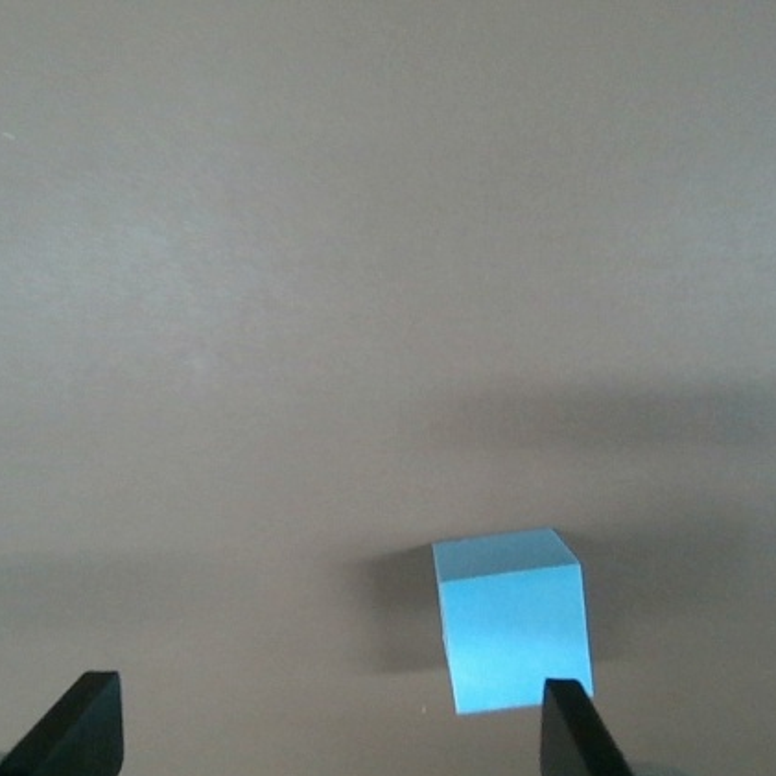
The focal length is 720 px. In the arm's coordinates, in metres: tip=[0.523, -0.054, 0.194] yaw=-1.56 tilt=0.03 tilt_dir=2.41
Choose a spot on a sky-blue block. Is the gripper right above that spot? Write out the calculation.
Sky-blue block: at (509, 588)
Where the gripper would land: (366, 529)
Gap right in the image ~ 0.063 m
Gap up in the image ~ -0.015 m
Image right, in the arm's axes = (cos(yaw), sin(yaw)) = (cos(-1.56), sin(-1.56)) = (0.011, -1.000)
Image up, in the arm's axes = (-sin(yaw), cos(yaw)) = (1.000, 0.011)
Move = gap right * image right + gap up * image up = 0.063 * (0.011, -1.000) + (-0.015) * (1.000, 0.011) = (-0.014, -0.063) m
Goal = tip + move = (0.523, -0.054) + (-0.014, -0.063) = (0.509, -0.117) m
Distance to move = sqrt((-0.014)**2 + (-0.063)**2) = 0.065 m
Lined up (within 0.02 m)? 0.065 >= 0.02, so no
